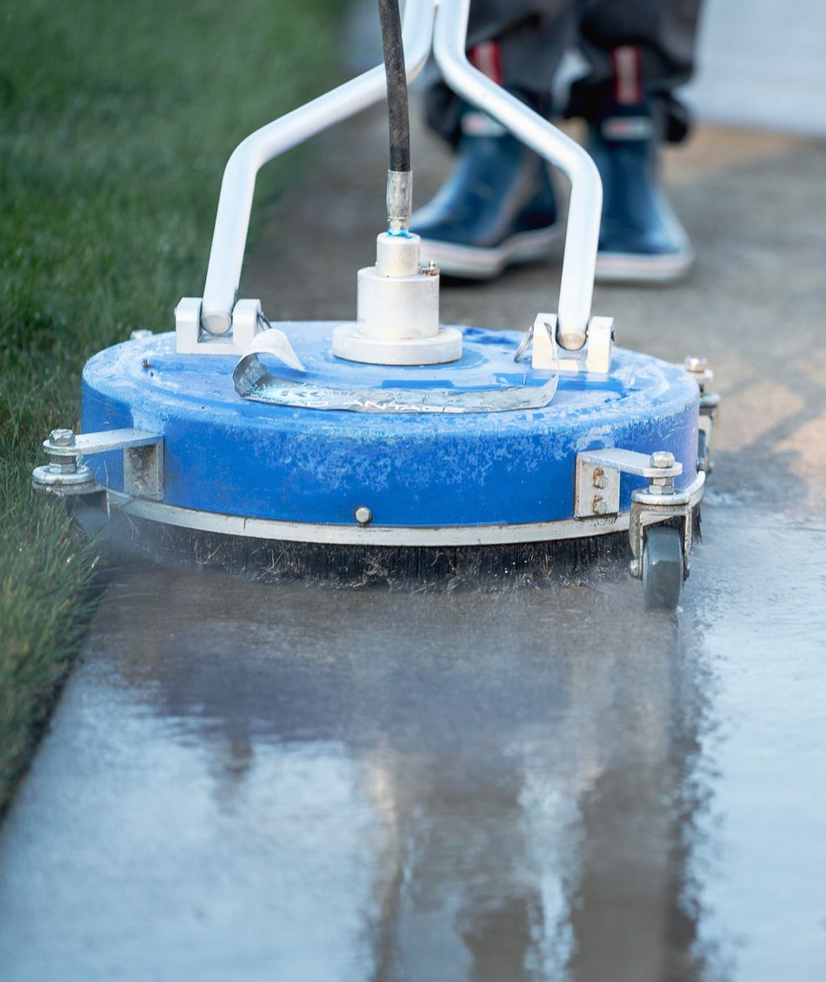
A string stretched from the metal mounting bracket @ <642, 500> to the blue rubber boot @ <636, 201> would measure 4 feet.
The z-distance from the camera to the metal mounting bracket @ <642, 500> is 6 feet.
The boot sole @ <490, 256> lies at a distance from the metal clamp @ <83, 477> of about 4 feet.
